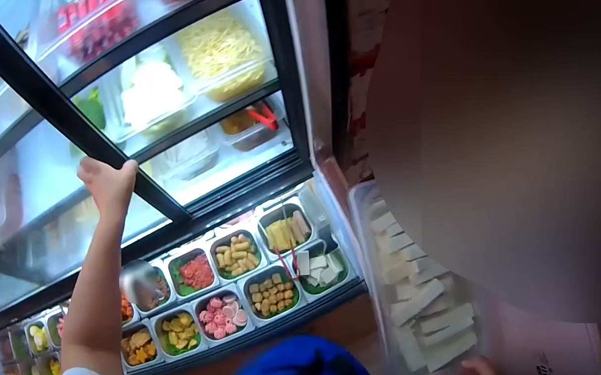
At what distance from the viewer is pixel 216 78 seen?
49.0 centimetres

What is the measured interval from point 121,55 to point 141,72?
228 mm

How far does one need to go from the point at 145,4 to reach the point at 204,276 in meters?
0.83

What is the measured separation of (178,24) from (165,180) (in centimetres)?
45.0

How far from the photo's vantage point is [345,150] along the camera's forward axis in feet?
2.74

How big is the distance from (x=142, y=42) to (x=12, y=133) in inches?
10.57

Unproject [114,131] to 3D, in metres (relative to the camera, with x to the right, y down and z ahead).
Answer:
(-0.329, -0.102, 0.462)

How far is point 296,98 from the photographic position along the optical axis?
55.2cm

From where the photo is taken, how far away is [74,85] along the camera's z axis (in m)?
0.33

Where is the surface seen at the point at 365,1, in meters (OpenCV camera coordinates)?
(0.141, -0.360, 0.509)

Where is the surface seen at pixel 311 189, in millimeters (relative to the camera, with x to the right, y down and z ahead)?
(35, 5, 949)

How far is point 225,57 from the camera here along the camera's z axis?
0.52 m

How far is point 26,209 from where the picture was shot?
513 millimetres

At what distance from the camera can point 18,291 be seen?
0.62 metres

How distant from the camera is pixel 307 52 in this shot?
0.44 m

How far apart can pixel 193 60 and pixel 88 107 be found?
0.805 ft

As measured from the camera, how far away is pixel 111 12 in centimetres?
31.3
